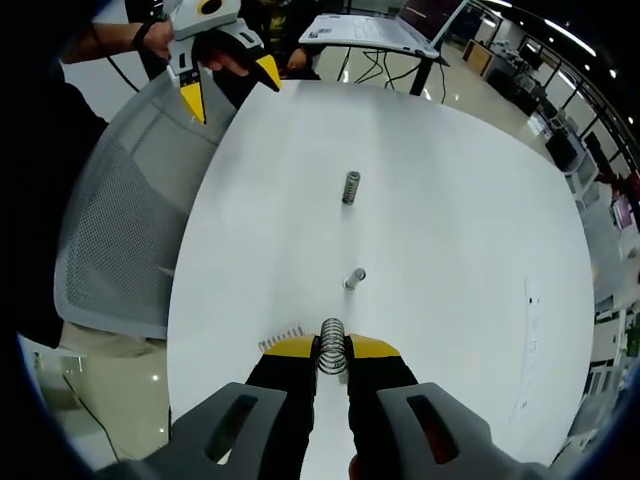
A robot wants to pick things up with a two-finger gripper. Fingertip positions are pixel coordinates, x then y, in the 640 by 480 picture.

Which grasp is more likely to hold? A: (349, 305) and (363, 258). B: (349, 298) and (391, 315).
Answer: A

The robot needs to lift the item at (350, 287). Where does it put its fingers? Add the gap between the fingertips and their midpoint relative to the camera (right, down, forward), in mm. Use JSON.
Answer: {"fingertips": [[349, 295], [357, 265]], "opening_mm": 32, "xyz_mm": [26, 37, 215]}

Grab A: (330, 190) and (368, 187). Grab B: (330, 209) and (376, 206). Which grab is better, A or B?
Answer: A

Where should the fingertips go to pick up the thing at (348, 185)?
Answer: [[325, 187], [374, 192]]

